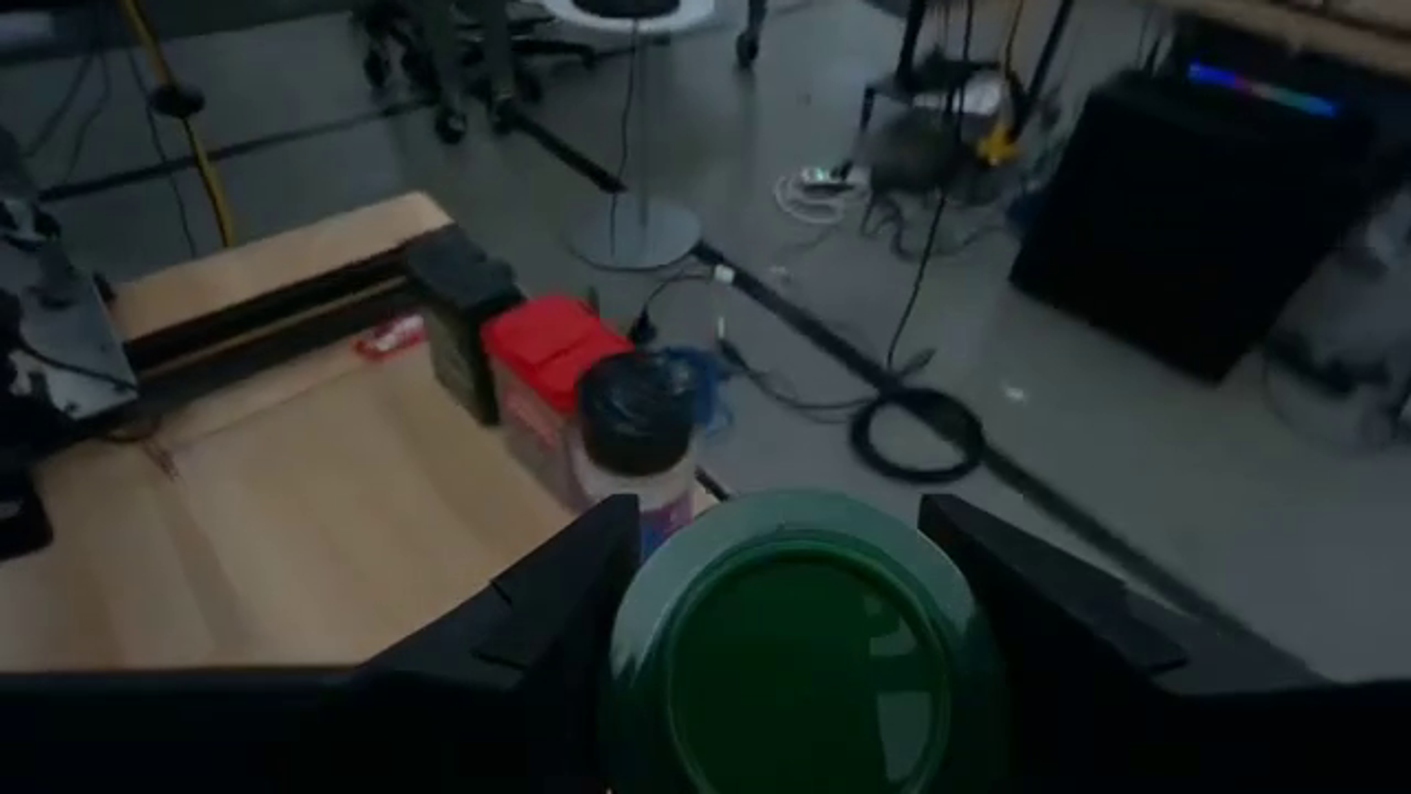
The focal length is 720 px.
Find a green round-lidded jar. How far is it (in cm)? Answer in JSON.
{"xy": [799, 649], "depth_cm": 7.7}
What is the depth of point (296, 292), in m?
0.649
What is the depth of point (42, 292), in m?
0.551
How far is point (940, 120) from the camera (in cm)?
254.2
